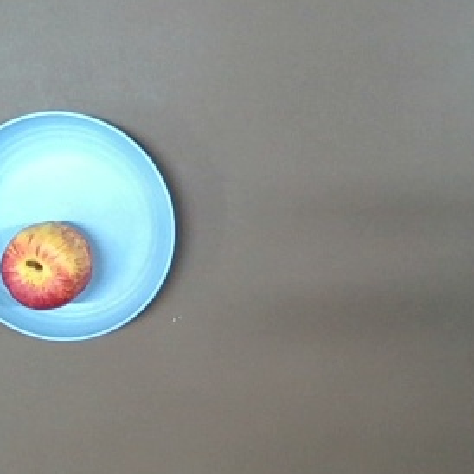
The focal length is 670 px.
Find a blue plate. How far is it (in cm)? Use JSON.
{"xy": [73, 170], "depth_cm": 58.3}
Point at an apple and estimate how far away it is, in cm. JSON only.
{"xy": [45, 258], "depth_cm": 53.8}
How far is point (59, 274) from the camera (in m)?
0.54
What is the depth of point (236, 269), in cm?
60.4
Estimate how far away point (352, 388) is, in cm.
62.4
